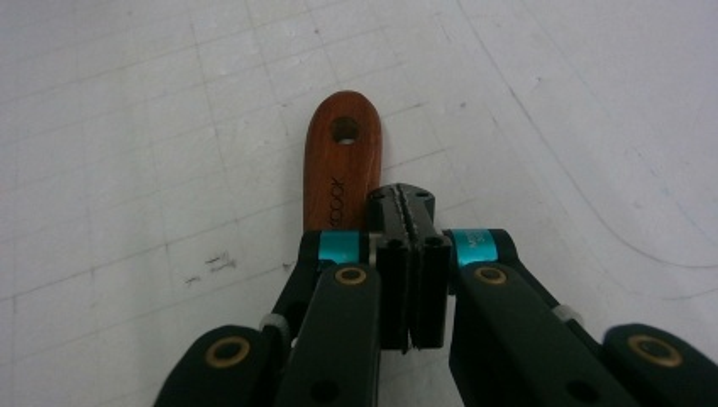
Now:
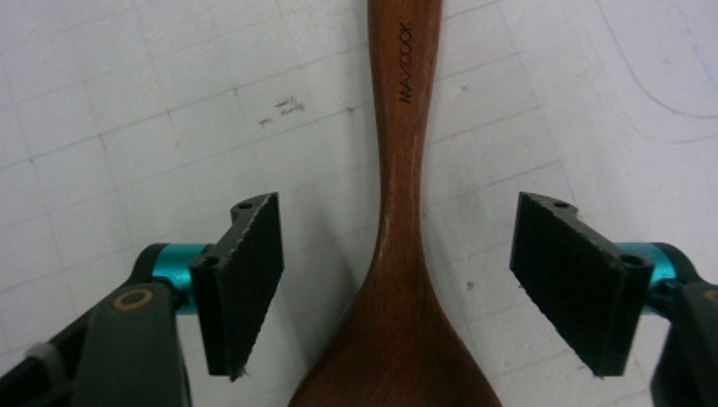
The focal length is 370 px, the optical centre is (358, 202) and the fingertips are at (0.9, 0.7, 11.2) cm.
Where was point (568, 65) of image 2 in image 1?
[526, 212]
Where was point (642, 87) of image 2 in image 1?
[616, 234]
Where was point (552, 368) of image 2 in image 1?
out of view
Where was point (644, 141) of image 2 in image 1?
[631, 298]
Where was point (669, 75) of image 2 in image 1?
[644, 220]
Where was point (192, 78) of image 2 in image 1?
[124, 233]
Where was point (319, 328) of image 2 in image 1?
out of view
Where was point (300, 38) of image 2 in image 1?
[240, 191]
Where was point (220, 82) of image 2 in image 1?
[153, 237]
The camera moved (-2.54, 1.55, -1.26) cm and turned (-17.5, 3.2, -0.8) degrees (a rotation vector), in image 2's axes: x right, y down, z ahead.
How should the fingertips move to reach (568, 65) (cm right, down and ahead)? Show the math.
In image 1: (526, 212)
Lens distortion: small
With the camera's turn undone = (526, 212) rotated by (17.5, -3.2, 0.8) degrees = (508, 100)
Shift in x = 508 − 568 = -60 px
Pixels from centre = 508 − 358 = 150 px
Depth = (focal length × move right − pixels from centre × move ahead) / shift = (370 × (-2.54) − 150 × (-1.26)) / (-60) = (-939.8 − (-189)) / (-60) = -750.8 / (-60) = 12.5 cm
Right of the camera = (x − centre x) × depth / focal length = (568 − 358) × 12.5 / 370 = 7.1 cm
Down from the camera = (y − centre y) × depth / focal length = (65 − 202) × 12.5 / 370 = -4.6 cm
Offset = (right, down, depth) − fingertips = (7.1, -4.6, 12.5) − (0.9, 0.7, 11.2) = (6.2, -5.3, 1.3) cm
Between the fingers? no
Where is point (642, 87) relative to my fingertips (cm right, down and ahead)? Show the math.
In image 1: (616, 234)
Lens distortion: small
With the camera's turn undone = (616, 234) rotated by (17.5, -3.2, 0.8) degrees = (591, 124)
Shift in x = 591 − 642 = -51 px
Pixels from centre = 591 − 358 = 233 px
Depth = (focal length × move right − pixels from centre × move ahead) / shift = (370 × (-2.54) − 233 × (-1.26)) / (-51) = (-939.8 − (-293.58)) / (-51) = -646.22 / (-51) = 12.7 cm
Right of the camera ≈ 9.9 cm
Down from the camera ≈ -4.0 cm
Offset = (right, down, depth) − fingertips = (9.9, -4.0, 12.7) − (0.9, 0.7, 11.2) = (9.0, -4.7, 1.5) cm
Between the fingers? no
